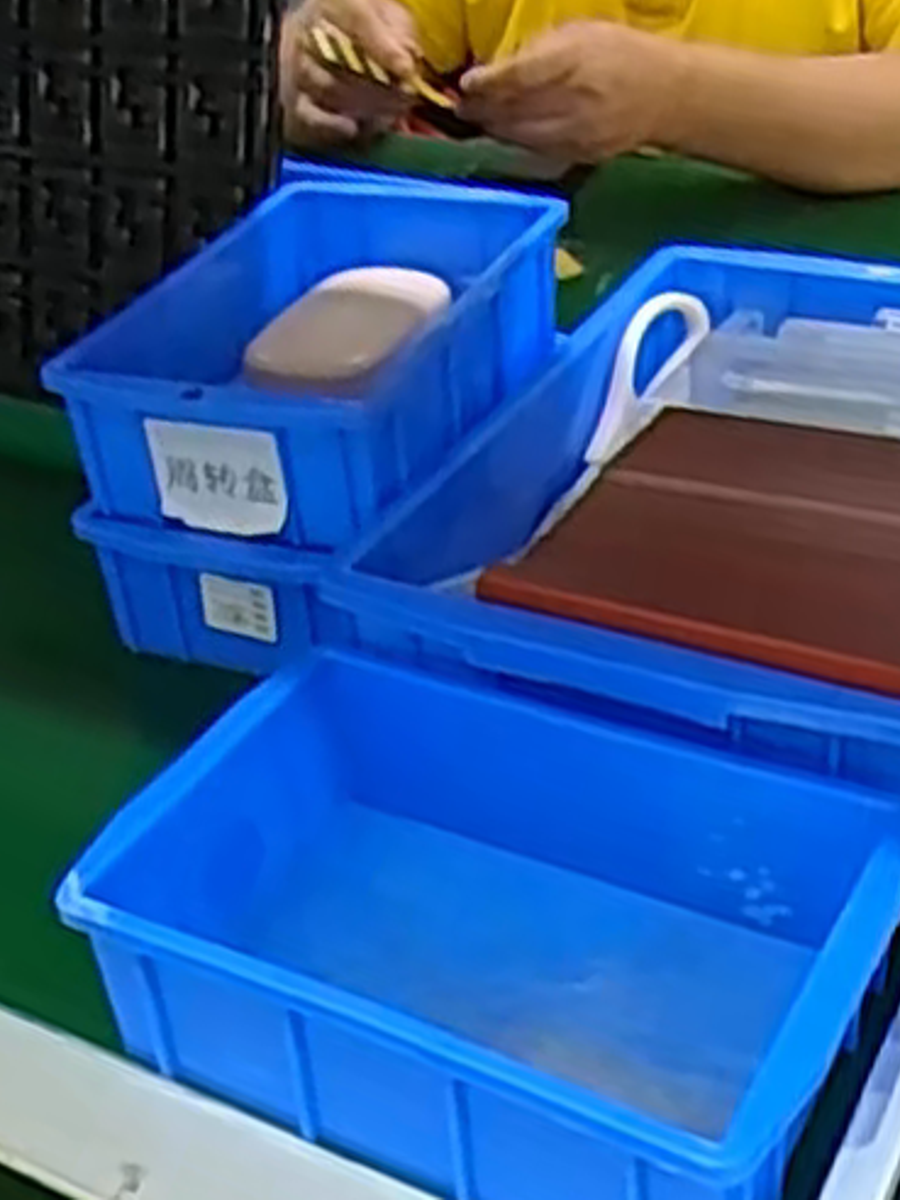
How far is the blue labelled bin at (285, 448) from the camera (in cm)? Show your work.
Endpoints: (118, 517), (540, 197)
Physical size ≈ 21.4 cm
Size in pixels = √((540 − 118)² + (517 − 197)²) = 530 px
Focal length ≈ 1680 px
Depth = focal length × physical size ÷ size in pixels = 1680 × 21.4 ÷ 530 = 67.8 cm
